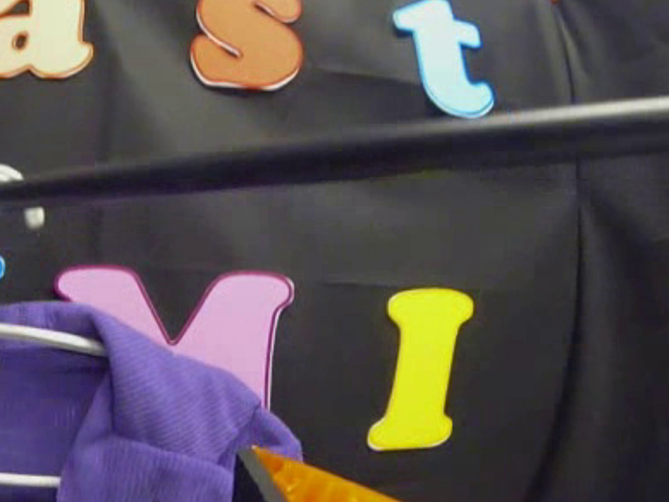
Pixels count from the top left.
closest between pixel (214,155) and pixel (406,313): Pixel (214,155)
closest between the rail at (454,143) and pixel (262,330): The rail at (454,143)
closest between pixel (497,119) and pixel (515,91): Pixel (497,119)
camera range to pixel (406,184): 87.6 cm
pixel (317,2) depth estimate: 89.5 cm
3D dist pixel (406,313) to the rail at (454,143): 67.2 cm
